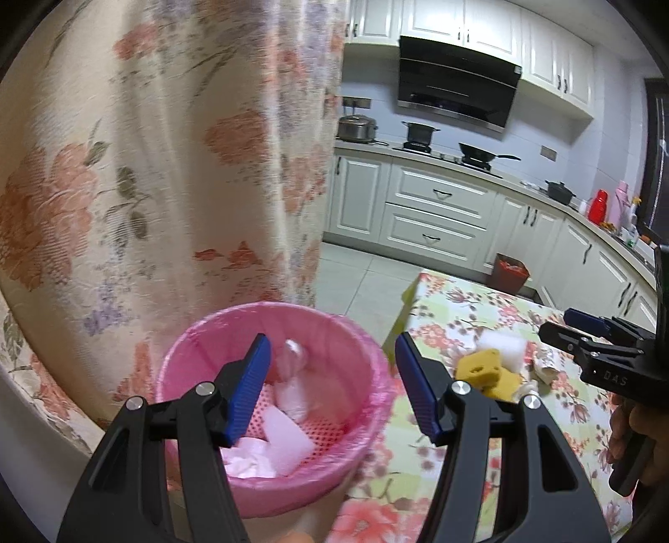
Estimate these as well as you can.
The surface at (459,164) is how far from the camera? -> 141.4cm
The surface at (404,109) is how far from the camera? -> 173.6cm
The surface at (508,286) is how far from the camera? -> 141.3cm
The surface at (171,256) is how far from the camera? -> 24.1cm
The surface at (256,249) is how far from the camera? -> 33.3cm
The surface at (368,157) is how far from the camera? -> 156.4cm
